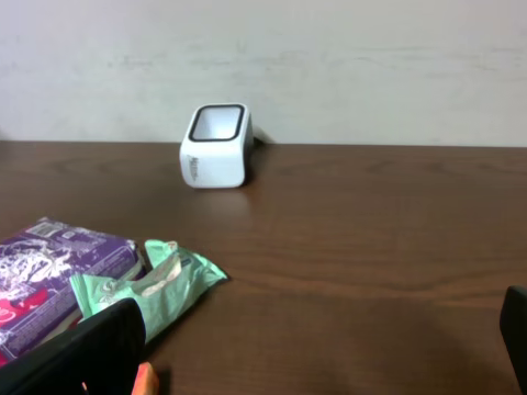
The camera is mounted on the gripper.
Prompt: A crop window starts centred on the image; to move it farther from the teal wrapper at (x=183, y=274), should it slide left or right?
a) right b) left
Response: a)

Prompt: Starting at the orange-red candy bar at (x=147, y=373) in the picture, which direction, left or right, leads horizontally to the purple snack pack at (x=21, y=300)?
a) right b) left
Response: b)

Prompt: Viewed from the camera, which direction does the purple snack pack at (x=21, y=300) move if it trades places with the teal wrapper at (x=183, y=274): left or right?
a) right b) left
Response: a)

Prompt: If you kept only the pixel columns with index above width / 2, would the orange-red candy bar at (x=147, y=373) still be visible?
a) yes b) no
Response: b)

